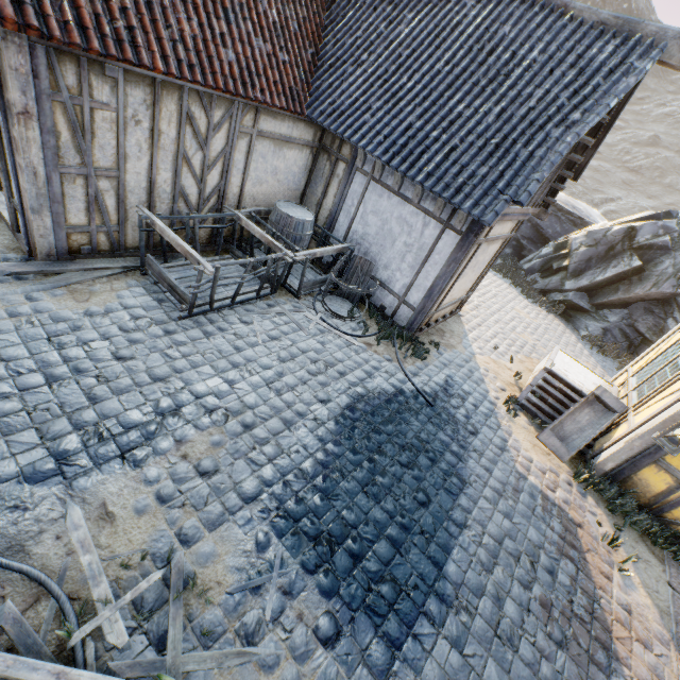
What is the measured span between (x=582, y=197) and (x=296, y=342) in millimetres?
46920

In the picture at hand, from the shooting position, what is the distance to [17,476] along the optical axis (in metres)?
3.17

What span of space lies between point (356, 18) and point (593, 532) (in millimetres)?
10491

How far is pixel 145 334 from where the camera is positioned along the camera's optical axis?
4969 millimetres

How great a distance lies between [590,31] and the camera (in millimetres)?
5602

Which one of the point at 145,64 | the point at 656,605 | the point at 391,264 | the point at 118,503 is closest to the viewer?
the point at 118,503

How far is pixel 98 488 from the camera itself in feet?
10.9

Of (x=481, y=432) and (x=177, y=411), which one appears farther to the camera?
(x=481, y=432)

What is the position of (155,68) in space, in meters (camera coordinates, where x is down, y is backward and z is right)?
(-3.62, -4.54, -2.46)

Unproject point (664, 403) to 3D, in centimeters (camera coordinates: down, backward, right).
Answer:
(109, -586, 560)

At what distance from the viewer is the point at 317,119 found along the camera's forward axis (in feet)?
21.6

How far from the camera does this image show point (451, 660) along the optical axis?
336 cm

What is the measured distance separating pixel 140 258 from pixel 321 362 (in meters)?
3.53

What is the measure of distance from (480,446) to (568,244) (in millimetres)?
12527

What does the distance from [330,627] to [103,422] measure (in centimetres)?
319

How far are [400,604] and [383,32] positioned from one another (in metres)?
9.47

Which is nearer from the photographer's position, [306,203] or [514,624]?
[514,624]

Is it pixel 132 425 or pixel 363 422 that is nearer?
pixel 132 425

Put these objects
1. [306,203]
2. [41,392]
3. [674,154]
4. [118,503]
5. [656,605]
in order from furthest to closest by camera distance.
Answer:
[674,154], [306,203], [656,605], [41,392], [118,503]

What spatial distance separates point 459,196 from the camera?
5.39 metres

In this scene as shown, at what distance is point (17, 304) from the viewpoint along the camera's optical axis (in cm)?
454

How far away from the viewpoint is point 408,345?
24.4ft

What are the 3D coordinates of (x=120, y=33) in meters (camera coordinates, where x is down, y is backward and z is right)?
(-3.80, -4.22, -2.72)
